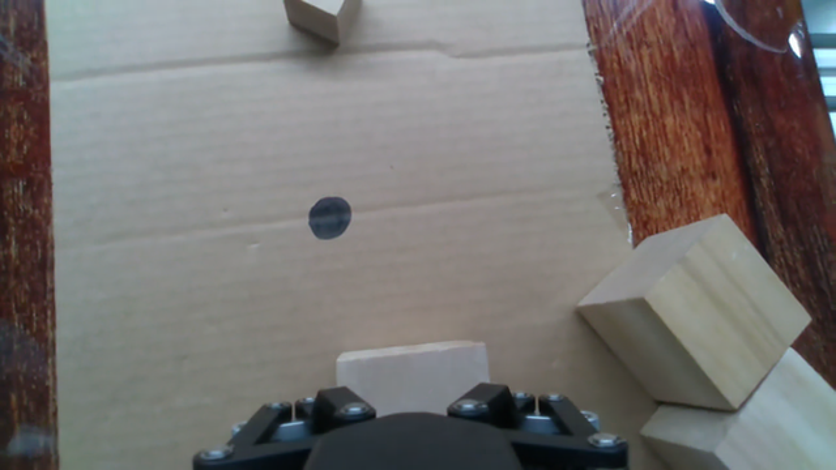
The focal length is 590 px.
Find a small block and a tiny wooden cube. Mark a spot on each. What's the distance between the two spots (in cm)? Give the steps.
Small block: pixel (695, 313), depth ≈ 24.6 cm
Tiny wooden cube: pixel (776, 436), depth ≈ 24.2 cm
Difference in the image plane ≈ 5.9 cm
Depth difference = 24.6 − 24.2 = 0.4 cm
Straight-line distance = √(difference in the image plane² + depth difference²) = √(5.9² + 0.4²) = 5.9 cm
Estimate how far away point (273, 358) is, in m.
0.283
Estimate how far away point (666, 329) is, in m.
0.244
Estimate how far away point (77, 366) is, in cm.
27.8
